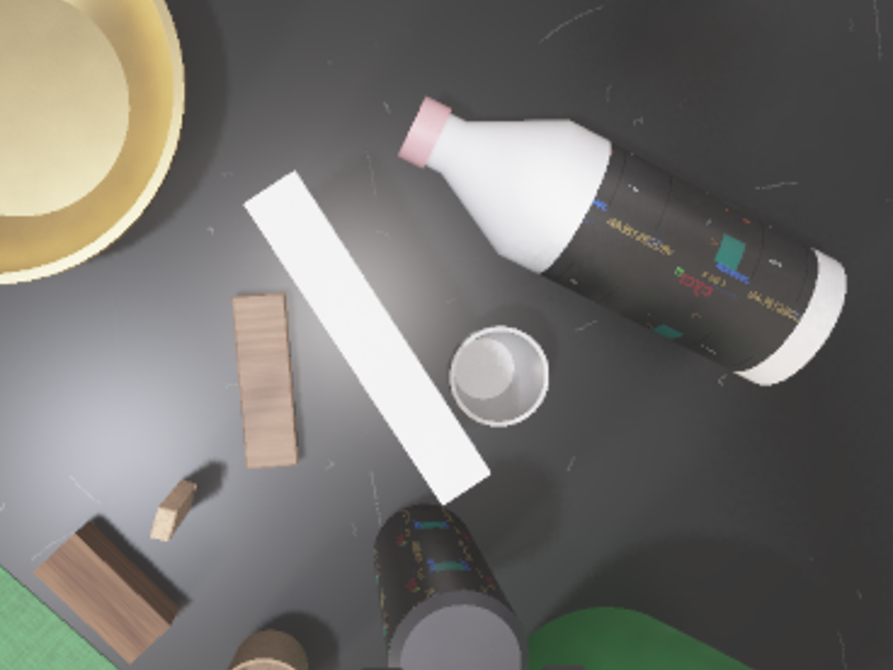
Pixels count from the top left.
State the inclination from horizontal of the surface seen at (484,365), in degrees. 0 degrees
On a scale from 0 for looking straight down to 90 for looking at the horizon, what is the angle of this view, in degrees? 8 degrees
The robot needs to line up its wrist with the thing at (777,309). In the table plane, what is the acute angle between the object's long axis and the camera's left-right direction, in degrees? 26 degrees
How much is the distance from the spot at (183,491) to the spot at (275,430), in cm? 5 cm
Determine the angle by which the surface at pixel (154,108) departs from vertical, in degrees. 49 degrees
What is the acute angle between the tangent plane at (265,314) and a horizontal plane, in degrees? 0 degrees
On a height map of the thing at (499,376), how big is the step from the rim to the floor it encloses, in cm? 4 cm
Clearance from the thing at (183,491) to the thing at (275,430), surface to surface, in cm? 3 cm
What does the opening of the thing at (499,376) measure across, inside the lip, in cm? 4 cm
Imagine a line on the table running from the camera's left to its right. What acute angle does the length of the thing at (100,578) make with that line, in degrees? 47 degrees
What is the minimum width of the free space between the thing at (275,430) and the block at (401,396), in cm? 1 cm
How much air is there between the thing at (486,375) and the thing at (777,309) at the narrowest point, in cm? 3 cm
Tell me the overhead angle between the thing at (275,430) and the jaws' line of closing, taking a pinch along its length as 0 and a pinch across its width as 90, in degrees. 87 degrees
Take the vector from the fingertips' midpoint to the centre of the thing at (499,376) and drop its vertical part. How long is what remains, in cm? 6 cm
